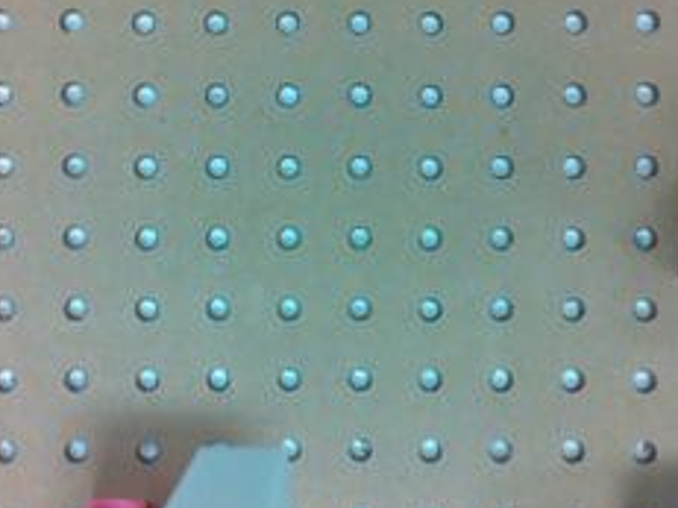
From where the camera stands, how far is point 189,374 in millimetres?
322

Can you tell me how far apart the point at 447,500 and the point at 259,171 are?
0.445 feet

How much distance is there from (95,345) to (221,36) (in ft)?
0.39

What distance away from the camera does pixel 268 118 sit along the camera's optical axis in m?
0.32

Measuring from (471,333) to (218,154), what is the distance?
0.11m

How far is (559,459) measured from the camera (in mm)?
325

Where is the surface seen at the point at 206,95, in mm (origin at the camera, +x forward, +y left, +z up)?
(318, 47, 56)

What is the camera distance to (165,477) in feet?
1.06

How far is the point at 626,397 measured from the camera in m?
0.32

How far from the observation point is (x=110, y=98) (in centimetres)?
31.8

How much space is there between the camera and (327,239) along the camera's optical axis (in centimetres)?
32.1

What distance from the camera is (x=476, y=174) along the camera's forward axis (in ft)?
1.05

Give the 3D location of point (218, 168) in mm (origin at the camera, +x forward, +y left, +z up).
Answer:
(321, 43, 30)

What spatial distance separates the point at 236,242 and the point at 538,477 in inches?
5.39

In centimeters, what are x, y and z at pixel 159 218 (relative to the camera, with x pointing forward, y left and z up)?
(32.0, 6.4, 1.3)

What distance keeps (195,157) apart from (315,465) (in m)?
0.12

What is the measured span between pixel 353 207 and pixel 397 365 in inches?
2.32

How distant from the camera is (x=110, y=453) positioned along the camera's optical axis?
0.32 meters
